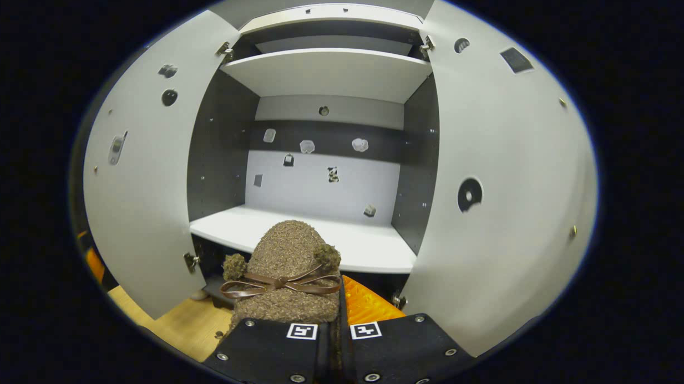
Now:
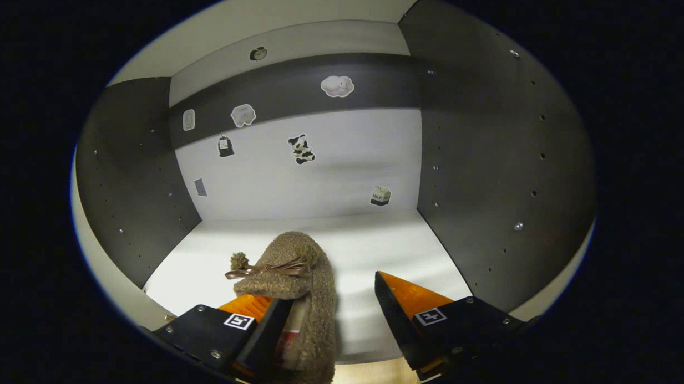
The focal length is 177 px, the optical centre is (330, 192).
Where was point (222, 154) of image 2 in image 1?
[284, 164]
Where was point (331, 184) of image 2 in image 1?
[343, 197]
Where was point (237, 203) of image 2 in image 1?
[280, 197]
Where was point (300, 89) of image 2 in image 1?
[341, 141]
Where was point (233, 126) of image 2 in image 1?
[298, 150]
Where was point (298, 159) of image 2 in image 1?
[329, 179]
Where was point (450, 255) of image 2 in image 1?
[404, 239]
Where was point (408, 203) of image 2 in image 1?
[386, 217]
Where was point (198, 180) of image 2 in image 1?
[259, 175]
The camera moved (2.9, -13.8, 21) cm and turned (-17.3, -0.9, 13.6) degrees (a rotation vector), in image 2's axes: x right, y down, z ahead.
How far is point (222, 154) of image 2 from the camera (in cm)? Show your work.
Same point in image 1: (284, 164)
Lens distortion: too large to triangulate
Depth ≈ 28.1 cm
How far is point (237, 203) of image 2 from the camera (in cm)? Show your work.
Same point in image 1: (280, 197)
Lens distortion: too large to triangulate
Depth ≈ 33.3 cm
